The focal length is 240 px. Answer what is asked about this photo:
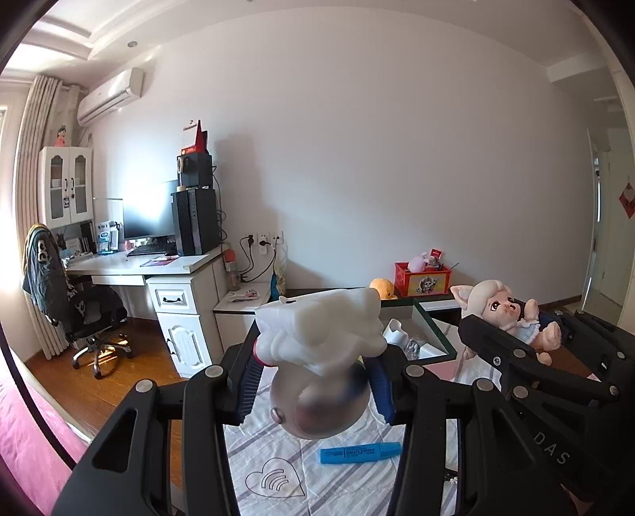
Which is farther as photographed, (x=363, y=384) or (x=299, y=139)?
(x=299, y=139)

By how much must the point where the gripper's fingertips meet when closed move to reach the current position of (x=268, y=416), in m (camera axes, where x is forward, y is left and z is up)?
(0.164, 0.063, -0.188)

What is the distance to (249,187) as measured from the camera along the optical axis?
146.7cm

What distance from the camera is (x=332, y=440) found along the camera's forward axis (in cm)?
25.3

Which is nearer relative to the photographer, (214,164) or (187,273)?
(187,273)

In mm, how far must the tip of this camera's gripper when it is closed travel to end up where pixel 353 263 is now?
1454

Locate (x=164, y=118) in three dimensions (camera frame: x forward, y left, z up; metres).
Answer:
(1.356, 1.115, 1.079)

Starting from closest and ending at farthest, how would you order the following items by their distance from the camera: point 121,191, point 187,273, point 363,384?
point 363,384 < point 187,273 < point 121,191

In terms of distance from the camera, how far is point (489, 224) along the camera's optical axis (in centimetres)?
145.8

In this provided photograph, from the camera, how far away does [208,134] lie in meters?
1.39

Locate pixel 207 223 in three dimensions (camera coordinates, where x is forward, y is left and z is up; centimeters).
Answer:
(131.7, 60.5, 22.0)

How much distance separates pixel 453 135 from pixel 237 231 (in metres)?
1.63

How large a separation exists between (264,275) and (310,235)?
399 mm

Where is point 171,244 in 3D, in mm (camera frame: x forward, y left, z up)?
(1426, 933, 112)

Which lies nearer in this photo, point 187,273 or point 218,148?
point 187,273

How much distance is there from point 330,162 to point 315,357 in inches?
58.76

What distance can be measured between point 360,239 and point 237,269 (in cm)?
82.5

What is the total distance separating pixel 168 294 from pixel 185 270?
0.597ft

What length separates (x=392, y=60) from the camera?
1219 millimetres

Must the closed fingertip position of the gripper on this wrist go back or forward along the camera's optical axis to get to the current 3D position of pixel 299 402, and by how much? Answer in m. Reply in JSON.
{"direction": "back", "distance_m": 0.053}

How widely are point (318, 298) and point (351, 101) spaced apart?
163.8 centimetres

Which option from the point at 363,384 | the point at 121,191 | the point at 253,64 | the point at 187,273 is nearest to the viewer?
the point at 363,384

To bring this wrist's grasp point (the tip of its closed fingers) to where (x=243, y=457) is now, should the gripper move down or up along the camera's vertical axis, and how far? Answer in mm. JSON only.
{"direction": "down", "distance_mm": 209}

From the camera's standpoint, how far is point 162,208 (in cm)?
135.7

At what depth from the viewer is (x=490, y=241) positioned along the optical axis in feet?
4.87

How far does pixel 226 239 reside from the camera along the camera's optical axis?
5.091 feet

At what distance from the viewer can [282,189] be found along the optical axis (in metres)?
1.47
